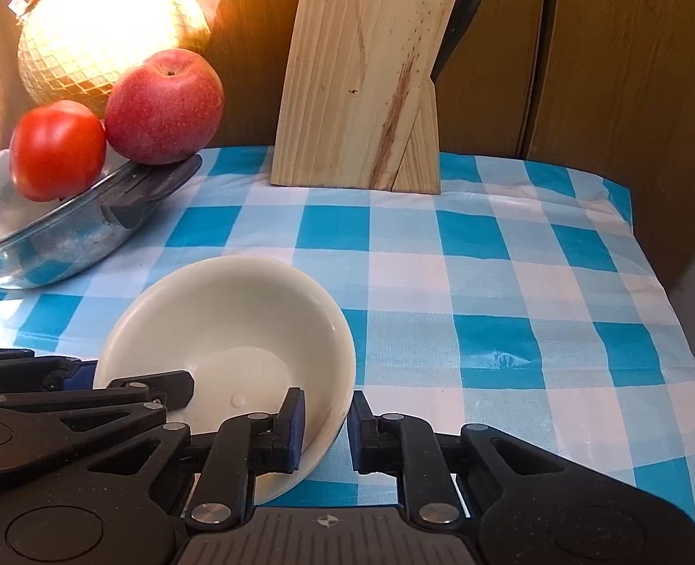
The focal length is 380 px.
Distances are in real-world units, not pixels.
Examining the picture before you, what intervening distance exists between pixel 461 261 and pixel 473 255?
0.042ft

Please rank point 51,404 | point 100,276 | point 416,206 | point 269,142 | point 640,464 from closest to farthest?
point 51,404 → point 640,464 → point 100,276 → point 416,206 → point 269,142

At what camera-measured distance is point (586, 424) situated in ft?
0.611

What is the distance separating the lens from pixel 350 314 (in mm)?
244

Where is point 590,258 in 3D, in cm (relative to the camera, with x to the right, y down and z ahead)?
(21.2, -2.4, 28.8)

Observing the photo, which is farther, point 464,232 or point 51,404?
point 464,232

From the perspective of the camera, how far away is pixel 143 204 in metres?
0.222

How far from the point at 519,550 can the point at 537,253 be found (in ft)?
0.938

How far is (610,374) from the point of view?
0.209 metres

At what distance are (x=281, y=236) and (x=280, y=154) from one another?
3.23 inches

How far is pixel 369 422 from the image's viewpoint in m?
0.101

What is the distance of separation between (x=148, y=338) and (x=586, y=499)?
0.166 metres

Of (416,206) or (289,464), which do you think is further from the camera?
(416,206)

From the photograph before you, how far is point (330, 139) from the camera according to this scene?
0.312 m

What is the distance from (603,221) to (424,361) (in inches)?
10.54

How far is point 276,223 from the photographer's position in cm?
31.0

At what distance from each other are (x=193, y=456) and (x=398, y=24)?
28.9 cm

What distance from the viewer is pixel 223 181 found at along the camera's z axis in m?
0.360

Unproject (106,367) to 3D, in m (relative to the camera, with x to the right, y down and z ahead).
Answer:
(-0.098, 0.033, 0.132)

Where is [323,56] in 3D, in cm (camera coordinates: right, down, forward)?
(-1.6, -17.3, 25.9)

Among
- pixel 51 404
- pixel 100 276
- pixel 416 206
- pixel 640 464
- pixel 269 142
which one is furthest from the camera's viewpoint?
pixel 269 142

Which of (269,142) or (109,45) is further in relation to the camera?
(269,142)

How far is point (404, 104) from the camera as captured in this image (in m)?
0.284
